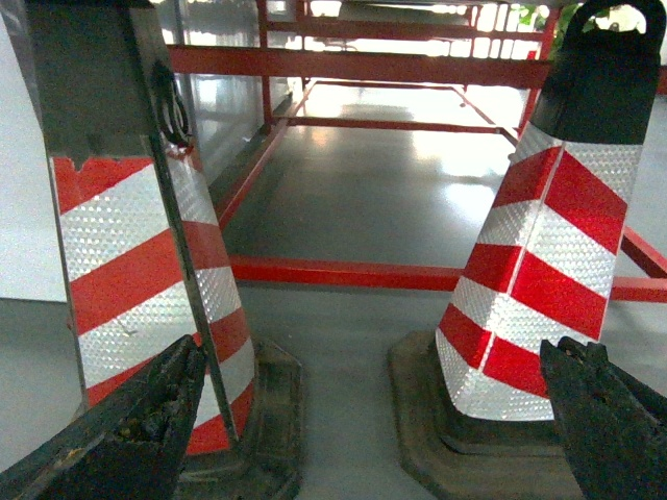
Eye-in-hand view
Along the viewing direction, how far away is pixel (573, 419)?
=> ~0.088m
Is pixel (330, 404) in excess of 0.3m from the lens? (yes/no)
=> Yes
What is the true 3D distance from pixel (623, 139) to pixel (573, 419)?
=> ~0.499m
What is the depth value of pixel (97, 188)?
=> ~0.403m
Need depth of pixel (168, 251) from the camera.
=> ~0.434m
